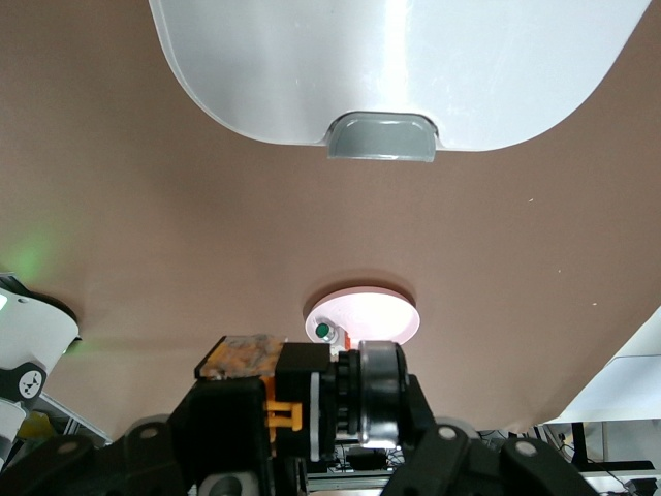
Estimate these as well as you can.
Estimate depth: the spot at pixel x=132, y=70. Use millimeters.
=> around 348mm
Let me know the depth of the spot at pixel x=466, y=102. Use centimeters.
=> around 22cm
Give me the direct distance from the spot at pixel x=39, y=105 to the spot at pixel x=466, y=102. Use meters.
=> around 0.38m
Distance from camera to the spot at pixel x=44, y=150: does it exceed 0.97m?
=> no
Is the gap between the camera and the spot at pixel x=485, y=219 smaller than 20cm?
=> no
